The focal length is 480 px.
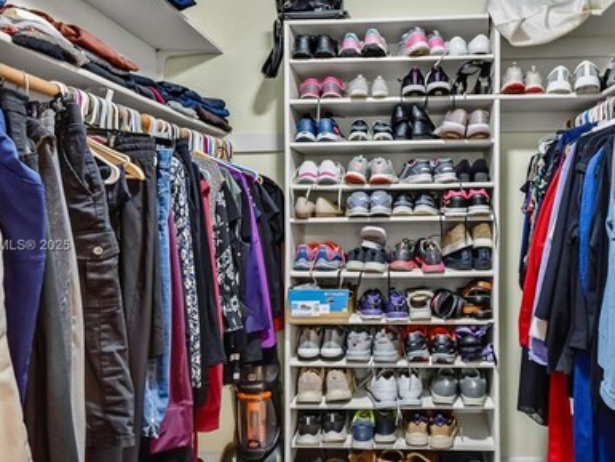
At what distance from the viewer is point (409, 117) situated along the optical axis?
204cm

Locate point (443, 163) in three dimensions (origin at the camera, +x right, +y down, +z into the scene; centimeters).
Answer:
(58, -29, 201)

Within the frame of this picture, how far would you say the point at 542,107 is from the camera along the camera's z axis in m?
2.06

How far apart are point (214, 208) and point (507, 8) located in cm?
143

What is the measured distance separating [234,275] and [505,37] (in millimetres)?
1506

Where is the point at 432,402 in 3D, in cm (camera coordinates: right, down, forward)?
(52, 72, 196)

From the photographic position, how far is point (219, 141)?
7.10ft

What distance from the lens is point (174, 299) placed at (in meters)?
1.29

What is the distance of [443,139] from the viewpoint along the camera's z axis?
1.99 metres

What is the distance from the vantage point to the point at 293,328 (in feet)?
6.97

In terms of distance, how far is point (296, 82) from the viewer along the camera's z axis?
2220 millimetres

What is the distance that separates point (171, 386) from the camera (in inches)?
50.0

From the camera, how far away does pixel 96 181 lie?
108 centimetres

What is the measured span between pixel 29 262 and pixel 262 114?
5.53 feet

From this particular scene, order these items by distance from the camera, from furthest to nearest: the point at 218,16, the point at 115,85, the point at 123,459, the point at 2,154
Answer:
the point at 218,16, the point at 115,85, the point at 123,459, the point at 2,154

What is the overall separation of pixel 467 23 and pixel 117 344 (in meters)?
1.80

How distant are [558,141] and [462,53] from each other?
556 mm

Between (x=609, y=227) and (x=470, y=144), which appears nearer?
(x=609, y=227)

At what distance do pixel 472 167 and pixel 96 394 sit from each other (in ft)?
5.25

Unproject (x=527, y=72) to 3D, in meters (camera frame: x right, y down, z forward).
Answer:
(0.97, -0.70, 2.04)

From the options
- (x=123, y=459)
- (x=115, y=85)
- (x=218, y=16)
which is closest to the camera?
(x=123, y=459)

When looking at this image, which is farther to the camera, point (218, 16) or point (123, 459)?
point (218, 16)

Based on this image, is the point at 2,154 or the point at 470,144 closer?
the point at 2,154
